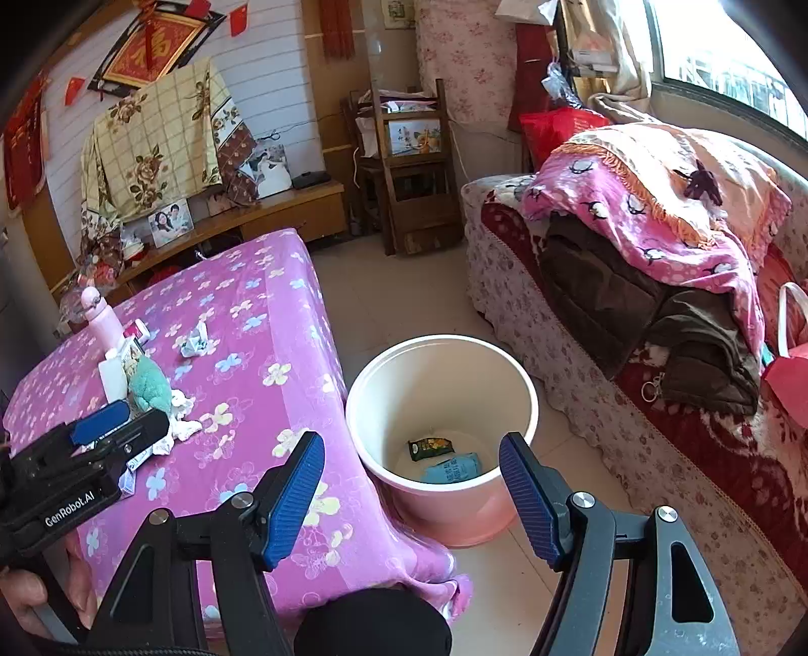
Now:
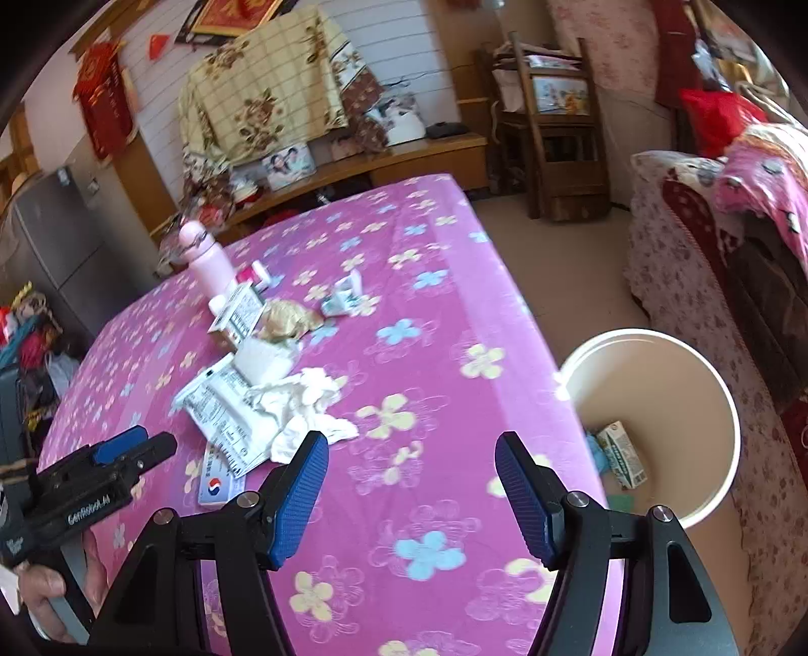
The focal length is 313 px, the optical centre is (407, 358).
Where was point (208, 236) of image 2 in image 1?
[102, 298]
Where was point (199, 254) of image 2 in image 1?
[96, 314]
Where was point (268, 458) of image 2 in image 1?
[151, 453]
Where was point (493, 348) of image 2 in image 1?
[284, 365]
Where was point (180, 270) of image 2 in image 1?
[79, 328]
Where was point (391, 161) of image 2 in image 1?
[259, 214]
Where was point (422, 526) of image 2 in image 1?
[234, 481]
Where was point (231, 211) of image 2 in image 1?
[120, 269]
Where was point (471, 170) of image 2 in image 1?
[332, 216]
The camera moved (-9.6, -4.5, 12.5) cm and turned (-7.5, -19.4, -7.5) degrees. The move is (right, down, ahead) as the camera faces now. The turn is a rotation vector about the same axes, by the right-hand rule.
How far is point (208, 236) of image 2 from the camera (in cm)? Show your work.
In image 1: (102, 298)
Lens distortion: too large to triangulate
Depth ~ 40.7 cm
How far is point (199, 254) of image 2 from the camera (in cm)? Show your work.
In image 1: (96, 314)
Lens distortion: too large to triangulate
Depth ~ 39.9 cm
